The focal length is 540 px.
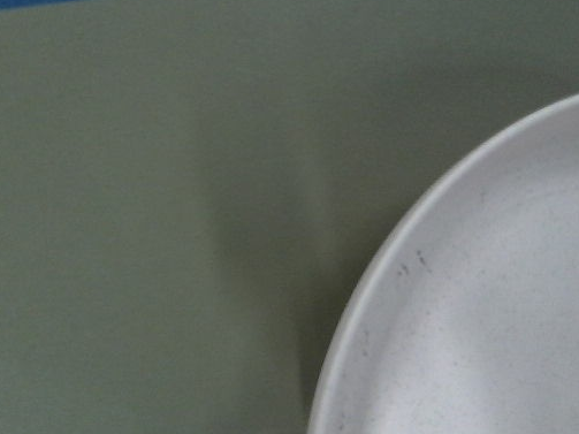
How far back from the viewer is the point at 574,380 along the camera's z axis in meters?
0.185

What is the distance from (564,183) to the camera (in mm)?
178

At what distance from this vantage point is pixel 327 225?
6.97 inches

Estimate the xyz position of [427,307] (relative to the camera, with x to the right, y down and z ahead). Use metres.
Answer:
(0.043, 0.028, 0.170)

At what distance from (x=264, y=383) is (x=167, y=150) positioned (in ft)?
0.269

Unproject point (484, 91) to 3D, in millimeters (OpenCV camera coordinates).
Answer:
(67, -43, 187)

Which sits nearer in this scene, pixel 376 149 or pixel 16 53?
pixel 16 53

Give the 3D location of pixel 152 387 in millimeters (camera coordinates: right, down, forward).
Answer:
(-43, 54, 168)

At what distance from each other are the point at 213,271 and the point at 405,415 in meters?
0.074

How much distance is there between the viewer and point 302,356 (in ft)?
0.588

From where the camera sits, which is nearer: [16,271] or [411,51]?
[16,271]

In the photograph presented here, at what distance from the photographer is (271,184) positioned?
0.561 ft

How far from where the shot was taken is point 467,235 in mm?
170

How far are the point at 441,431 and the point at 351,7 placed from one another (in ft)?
0.451

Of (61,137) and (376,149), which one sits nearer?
(61,137)

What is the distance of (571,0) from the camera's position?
0.191 metres

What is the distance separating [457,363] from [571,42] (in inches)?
4.73

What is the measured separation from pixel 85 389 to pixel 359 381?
0.083 metres

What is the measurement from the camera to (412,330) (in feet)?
0.553

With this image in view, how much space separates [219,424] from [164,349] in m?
0.031

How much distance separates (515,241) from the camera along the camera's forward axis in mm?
178
